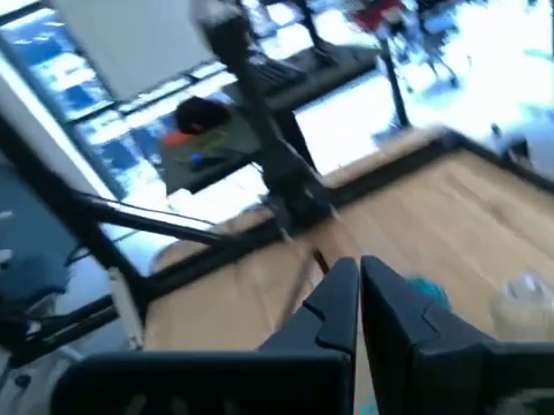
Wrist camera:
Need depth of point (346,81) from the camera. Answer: Roughly 108.5 centimetres from the viewpoint.
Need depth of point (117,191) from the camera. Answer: Roughly 356.2 centimetres from the viewpoint.
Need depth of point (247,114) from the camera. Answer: Roughly 69.4 centimetres from the viewpoint.
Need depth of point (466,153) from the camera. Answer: Roughly 74.5 centimetres from the viewpoint.
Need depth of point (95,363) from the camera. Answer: Roughly 3.7 centimetres from the viewpoint.
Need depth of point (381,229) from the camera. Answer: Roughly 66.7 centimetres from the viewpoint.
